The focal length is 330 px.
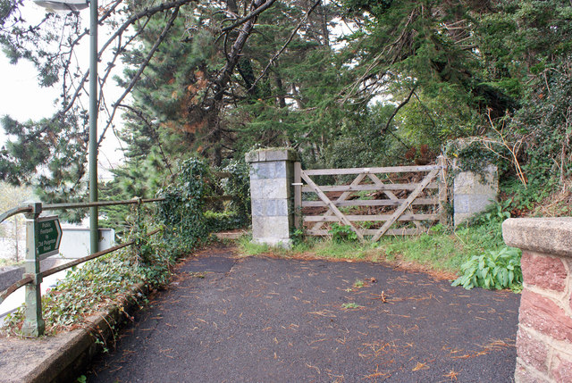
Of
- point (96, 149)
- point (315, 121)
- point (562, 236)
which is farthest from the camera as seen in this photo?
point (315, 121)

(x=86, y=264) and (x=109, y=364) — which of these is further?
(x=86, y=264)

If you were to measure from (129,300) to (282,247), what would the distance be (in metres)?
3.00

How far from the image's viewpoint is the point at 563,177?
4789 mm

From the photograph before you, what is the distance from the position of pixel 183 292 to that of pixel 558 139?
5.63 m

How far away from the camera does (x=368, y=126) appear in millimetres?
10070

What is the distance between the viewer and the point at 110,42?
5.93 metres

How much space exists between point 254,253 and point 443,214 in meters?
3.27

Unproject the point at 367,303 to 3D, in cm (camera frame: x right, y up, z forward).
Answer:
(85, -116, 347)

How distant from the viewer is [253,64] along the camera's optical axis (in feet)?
46.3

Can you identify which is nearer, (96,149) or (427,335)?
(427,335)

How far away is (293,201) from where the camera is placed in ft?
20.2

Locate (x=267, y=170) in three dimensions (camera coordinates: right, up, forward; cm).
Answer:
(-33, 38, 597)

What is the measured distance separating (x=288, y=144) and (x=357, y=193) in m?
4.16

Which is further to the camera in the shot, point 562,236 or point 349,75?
point 349,75

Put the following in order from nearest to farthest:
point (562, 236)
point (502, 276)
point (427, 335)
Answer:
point (562, 236) → point (427, 335) → point (502, 276)

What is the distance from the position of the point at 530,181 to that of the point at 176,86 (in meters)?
7.31

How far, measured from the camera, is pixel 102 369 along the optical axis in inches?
93.5

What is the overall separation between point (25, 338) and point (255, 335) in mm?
1615

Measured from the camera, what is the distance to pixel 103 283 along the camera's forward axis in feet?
10.8

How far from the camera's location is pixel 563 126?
16.4 ft

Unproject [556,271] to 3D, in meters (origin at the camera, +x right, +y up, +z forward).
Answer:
(1.27, -0.38, 1.57)

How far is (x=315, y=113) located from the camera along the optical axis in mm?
7121
